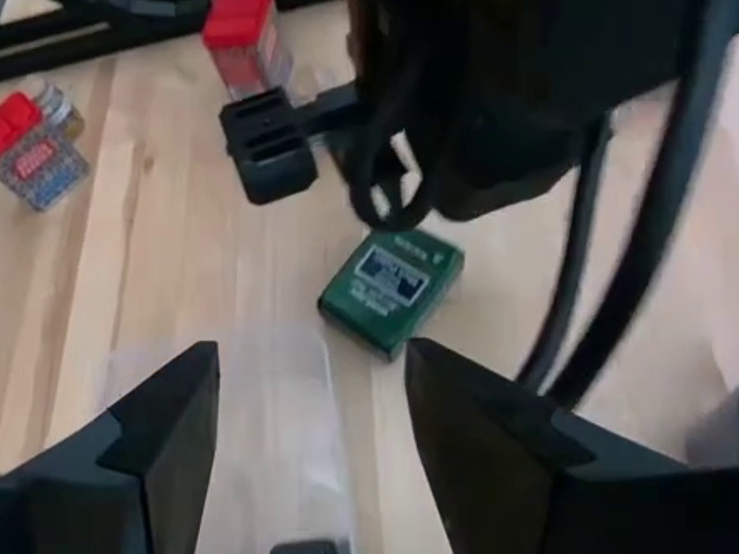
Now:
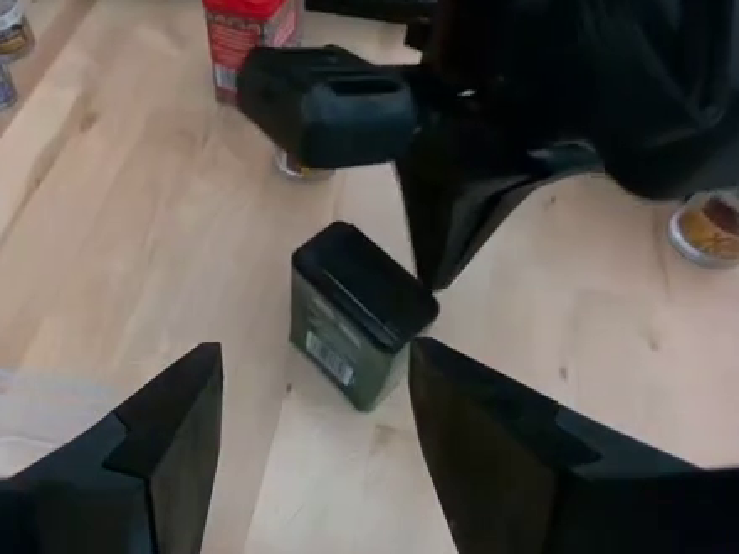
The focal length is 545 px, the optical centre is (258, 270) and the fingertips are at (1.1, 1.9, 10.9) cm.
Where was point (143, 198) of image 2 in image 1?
[212, 207]
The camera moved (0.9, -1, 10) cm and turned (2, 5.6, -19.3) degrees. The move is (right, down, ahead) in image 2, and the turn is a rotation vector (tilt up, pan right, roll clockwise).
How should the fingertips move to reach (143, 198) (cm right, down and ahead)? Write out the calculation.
Match in image 1: (212, 207)
Lens distortion: small
Without the rotation = (212, 207) rotated by (-2, -5.6, 19.3) degrees = (180, 205)
Shift in x = 180 - 143 = 37 px
Pixels from centre = 180 - 258 = -78 px
Depth = (focal length × move right - pixels from centre × move ahead) / shift = (545 × 0.9 - (-78) × 10) / 37 = (490.5 - (-780)) / 37 = 1270.5 / 37 = 34.3 cm
Right of the camera = (x - centre x) × depth / focal length = (143 - 258) × 34.3 / 545 = -7.2 cm
Down from the camera = (y - centre y) × depth / focal length = (198 - 270) × 34.3 / 545 = -4.5 cm
From the fingertips = (right, down, depth) - fingertips = (-7.2, -4.5, 34.3) - (1.1, 1.9, 10.9) = (-8.3, -6.4, 23.4) cm
Between the fingers? no
